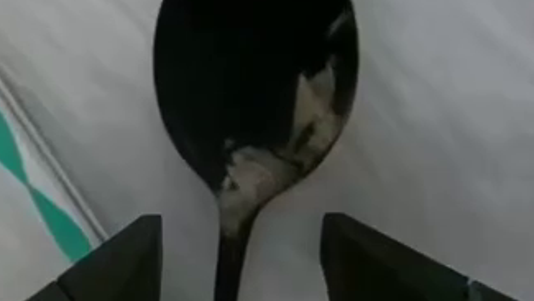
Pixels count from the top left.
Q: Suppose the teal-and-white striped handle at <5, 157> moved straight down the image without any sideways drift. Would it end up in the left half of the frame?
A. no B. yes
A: B. yes
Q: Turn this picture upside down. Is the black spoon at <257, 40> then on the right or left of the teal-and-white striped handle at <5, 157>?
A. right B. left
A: B. left
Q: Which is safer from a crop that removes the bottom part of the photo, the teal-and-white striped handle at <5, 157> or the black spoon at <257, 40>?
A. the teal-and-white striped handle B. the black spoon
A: B. the black spoon
